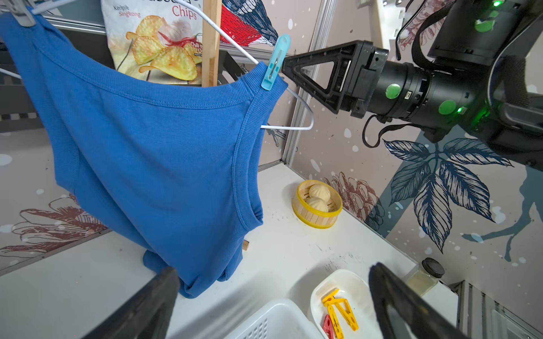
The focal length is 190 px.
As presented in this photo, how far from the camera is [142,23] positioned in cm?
30.5

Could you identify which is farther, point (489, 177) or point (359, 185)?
point (359, 185)

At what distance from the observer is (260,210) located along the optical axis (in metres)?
0.32

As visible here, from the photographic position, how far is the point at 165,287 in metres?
0.08

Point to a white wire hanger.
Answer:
(305, 117)

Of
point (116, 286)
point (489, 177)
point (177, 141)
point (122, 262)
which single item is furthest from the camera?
point (489, 177)

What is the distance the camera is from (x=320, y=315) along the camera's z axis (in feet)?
1.38

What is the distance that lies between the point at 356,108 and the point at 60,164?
37.2 centimetres

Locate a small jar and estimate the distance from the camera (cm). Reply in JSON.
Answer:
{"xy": [426, 275], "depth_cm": 46.6}

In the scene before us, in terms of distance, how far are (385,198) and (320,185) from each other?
0.24m

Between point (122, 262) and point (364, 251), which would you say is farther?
point (364, 251)

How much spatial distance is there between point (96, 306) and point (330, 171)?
0.78 meters

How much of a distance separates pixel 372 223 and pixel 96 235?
88.0cm

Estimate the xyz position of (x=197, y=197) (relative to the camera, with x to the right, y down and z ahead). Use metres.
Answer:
(-0.113, 0.047, 0.297)

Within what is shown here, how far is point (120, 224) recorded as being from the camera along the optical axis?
0.32 m

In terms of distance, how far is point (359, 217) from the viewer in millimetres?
774

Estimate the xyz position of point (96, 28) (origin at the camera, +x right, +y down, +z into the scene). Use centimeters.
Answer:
(-27.3, -20.2, 29.8)

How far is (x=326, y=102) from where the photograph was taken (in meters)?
0.21

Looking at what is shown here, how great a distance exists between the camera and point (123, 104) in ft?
0.71

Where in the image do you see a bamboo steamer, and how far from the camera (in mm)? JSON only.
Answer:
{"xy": [313, 216], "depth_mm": 611}
